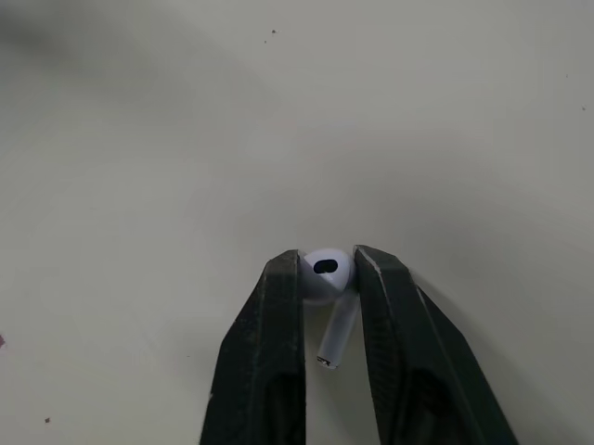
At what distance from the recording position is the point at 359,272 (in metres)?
0.093

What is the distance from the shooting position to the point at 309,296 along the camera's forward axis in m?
0.094

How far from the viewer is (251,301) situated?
74 mm

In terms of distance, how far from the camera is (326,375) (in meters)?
0.101

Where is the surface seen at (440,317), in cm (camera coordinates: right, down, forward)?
(2.7, 1.8, 6.9)

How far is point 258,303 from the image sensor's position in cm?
7.3

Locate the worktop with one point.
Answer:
(140, 139)

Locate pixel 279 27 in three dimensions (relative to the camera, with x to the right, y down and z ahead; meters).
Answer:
(-0.008, -0.082, 0.149)

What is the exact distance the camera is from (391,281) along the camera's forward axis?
2.97 inches

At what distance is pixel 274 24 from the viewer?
149mm

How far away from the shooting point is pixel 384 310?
0.071m

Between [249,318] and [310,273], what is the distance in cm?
2.6

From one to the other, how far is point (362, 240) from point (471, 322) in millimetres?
42
